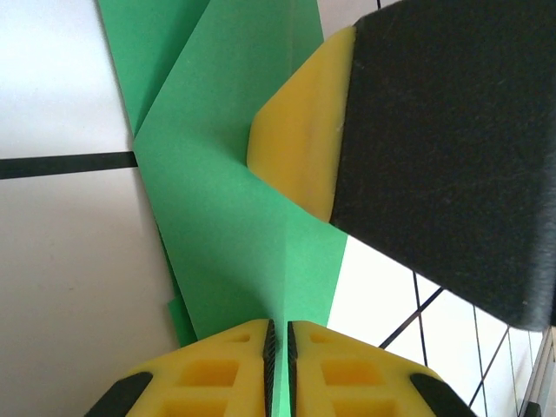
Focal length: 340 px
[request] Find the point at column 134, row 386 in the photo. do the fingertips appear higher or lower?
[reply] In the photo, the fingertips appear higher than the point at column 134, row 386.
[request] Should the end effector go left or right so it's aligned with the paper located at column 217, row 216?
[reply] I'd say left.
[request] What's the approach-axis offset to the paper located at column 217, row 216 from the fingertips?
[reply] 11 mm forward.
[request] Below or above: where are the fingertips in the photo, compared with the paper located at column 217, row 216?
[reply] In the photo, the fingertips are below the paper located at column 217, row 216.
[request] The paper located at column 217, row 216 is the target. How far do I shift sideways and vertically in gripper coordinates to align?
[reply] Move 17 mm left and 31 mm up.
